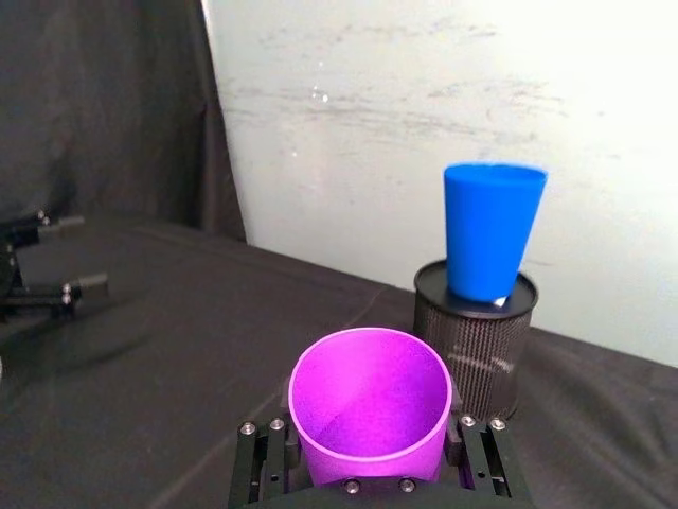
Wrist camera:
Between point (582, 271) and the purple cup located at (371, 407), which is at greater depth?

Point (582, 271) is further.

What's the distance from my viewpoint to point (505, 234)?

Its depth is about 0.253 m.

depth check: point (237, 82) beyond point (94, 245)? Write 1 for yes and 0 for no.

1

how far behind point (551, 244), depth-wise, is point (219, 71)?

Looks like 0.277 m.

Report the depth value at point (39, 160).

Maybe 0.698 m.

